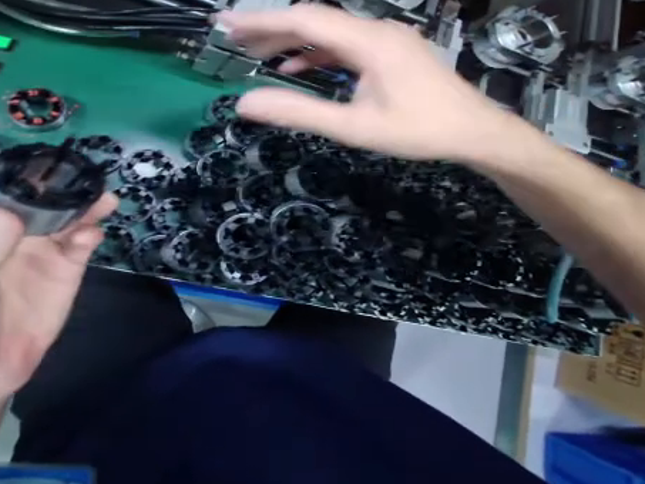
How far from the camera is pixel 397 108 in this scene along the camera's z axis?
0.717 feet

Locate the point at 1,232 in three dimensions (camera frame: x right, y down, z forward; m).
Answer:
(-0.130, -0.004, 0.175)

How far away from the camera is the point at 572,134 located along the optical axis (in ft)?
1.59

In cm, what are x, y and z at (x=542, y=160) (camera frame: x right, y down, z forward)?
(11.4, -5.7, 24.1)

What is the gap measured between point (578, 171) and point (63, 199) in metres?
0.25

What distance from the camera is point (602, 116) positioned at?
754 millimetres

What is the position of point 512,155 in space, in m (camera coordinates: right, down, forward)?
(0.098, -0.060, 0.238)

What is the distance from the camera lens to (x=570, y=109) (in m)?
0.48

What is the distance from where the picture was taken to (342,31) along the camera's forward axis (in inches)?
8.02

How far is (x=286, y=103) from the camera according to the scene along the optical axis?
216 mm

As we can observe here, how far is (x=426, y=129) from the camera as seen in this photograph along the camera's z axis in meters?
0.23

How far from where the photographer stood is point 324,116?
0.22m

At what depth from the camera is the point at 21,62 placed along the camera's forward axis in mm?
382
